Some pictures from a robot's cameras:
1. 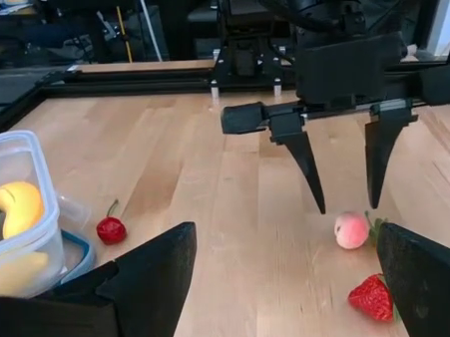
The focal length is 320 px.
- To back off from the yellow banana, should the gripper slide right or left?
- right
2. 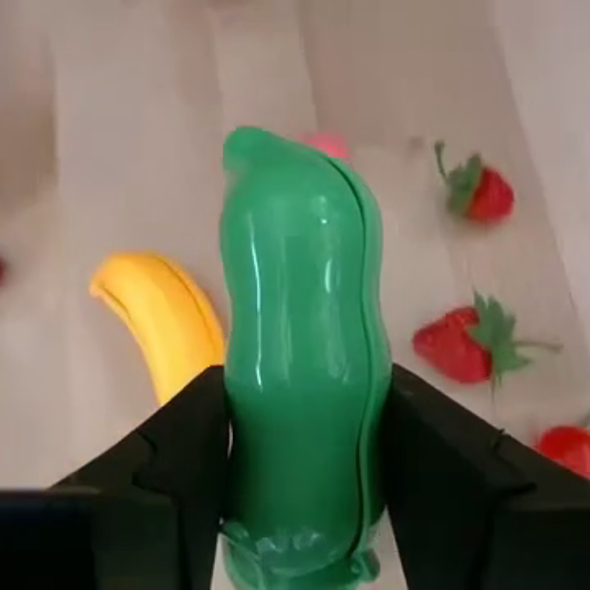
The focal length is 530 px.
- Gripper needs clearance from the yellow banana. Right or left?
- right
